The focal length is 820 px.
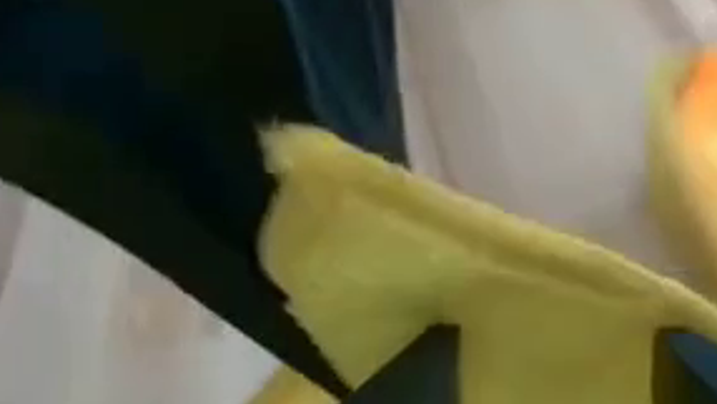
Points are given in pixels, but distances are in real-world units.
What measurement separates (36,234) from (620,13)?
1.095 feet

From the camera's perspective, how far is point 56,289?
0.351 metres

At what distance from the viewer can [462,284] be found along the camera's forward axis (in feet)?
0.334

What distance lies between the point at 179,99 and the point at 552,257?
0.048 meters

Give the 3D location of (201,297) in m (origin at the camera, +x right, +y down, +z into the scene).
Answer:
(-0.020, 0.013, 0.113)

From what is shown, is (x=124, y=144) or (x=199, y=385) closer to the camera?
(x=124, y=144)

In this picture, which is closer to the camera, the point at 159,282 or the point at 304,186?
the point at 304,186

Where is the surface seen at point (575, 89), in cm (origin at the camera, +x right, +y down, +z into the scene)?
(11.5, -6.0, 42.2)

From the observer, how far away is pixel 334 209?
0.324 feet

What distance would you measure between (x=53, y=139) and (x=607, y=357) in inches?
2.88

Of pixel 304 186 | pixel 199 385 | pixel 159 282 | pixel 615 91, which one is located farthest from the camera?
pixel 615 91

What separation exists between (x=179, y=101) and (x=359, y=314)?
0.112ft

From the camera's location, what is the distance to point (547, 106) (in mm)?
413

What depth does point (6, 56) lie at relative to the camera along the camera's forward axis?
0.322 ft

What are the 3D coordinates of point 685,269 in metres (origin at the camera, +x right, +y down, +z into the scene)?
(0.135, 0.028, 0.321)

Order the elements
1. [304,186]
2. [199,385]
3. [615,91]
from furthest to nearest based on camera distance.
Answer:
[615,91], [199,385], [304,186]

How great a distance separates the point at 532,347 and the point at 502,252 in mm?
17

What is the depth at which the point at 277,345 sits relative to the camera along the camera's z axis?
11.5cm

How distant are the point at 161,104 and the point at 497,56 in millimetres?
370

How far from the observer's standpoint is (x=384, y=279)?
10.3cm

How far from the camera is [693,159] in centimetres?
29.5

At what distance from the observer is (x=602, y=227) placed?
1.131ft

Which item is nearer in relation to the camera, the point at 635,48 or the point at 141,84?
the point at 141,84
